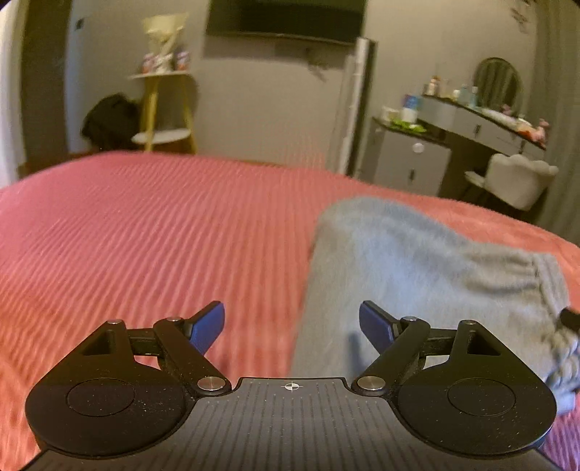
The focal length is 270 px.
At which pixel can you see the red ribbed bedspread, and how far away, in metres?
[144, 235], 0.316 metres

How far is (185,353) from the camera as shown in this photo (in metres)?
0.076

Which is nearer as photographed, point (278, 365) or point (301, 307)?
point (278, 365)

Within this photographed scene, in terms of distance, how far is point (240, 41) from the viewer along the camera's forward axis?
144.5 centimetres

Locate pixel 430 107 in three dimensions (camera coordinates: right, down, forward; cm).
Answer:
(78.3, -77.6, 130.0)

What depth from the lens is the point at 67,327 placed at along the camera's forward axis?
7.30 inches

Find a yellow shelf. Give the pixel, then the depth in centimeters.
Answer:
[162, 108], 168.6 centimeters

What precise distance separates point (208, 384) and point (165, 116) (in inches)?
84.07

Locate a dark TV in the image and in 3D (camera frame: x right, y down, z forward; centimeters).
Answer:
[286,15], at (-4.7, -139.9, 126.1)

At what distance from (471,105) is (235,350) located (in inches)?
72.35

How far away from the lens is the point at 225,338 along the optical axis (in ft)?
0.716

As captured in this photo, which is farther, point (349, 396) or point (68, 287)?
point (68, 287)

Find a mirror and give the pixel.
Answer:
(498, 83)

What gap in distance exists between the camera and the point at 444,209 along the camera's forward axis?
0.516 meters

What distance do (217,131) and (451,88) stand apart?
5.382 feet

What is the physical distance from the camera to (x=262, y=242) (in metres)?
0.338

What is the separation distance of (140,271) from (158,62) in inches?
63.59

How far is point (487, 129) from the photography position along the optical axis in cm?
115.1

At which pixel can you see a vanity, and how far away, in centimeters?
(482, 123), 113.9 centimeters

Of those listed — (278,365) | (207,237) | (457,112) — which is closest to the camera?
(278,365)

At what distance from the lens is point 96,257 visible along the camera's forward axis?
270 mm

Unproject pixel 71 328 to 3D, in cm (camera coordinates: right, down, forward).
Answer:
(-21.1, 8.1, 18.6)
